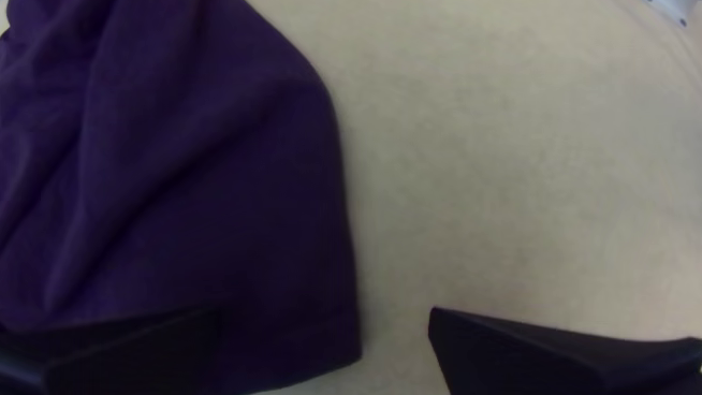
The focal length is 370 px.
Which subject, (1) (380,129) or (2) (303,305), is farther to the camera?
(1) (380,129)

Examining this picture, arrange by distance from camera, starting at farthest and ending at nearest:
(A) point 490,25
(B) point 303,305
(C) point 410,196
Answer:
(A) point 490,25 → (C) point 410,196 → (B) point 303,305

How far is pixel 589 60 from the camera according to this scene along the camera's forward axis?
16.5 cm

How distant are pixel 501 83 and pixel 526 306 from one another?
10.1 cm

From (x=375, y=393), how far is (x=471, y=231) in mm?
71

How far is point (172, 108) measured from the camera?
0.125 m

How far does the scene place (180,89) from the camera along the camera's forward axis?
129 mm

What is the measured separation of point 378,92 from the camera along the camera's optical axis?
0.521 feet

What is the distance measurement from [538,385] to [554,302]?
0.273ft

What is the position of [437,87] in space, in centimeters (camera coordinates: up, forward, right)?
(5.0, 15.9, 3.9)

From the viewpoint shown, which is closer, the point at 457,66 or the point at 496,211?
the point at 496,211

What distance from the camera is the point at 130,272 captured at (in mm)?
112

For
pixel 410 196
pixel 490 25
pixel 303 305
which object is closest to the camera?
pixel 303 305

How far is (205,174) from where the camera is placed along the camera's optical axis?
12.5 cm

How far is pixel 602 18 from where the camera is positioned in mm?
177

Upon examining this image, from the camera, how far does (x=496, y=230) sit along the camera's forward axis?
5.42 inches

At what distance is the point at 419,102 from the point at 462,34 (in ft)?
0.166

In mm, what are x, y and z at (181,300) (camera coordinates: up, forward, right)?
(-34, 111, -56)

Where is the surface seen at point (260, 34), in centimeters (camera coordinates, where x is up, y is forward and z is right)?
(7.2, 14.9, -3.9)

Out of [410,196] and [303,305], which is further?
[410,196]

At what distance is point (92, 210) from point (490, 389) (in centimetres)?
13.6

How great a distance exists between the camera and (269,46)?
0.147m

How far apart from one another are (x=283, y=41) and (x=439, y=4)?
88mm
